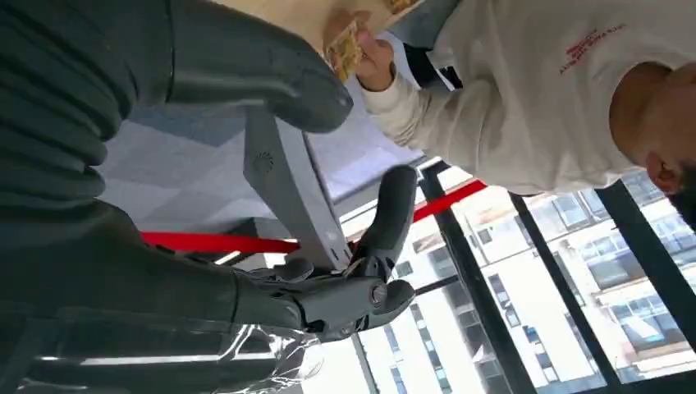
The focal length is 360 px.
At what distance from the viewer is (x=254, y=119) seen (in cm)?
138.6

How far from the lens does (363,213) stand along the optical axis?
13.238 feet

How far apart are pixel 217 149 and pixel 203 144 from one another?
0.352 feet

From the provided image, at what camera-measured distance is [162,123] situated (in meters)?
1.732

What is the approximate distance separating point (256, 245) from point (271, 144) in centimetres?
40.3

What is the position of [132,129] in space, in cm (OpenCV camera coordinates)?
(-103.9, -33.8, 169.4)

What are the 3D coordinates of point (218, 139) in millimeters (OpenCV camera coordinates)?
(-733, -341, 1999)

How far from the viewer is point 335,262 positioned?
46.30 inches

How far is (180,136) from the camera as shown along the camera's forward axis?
73.62 inches

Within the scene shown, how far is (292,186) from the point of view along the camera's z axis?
125.6 cm

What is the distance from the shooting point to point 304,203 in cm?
123.0

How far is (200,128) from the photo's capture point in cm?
186.8

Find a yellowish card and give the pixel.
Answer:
(345,51)
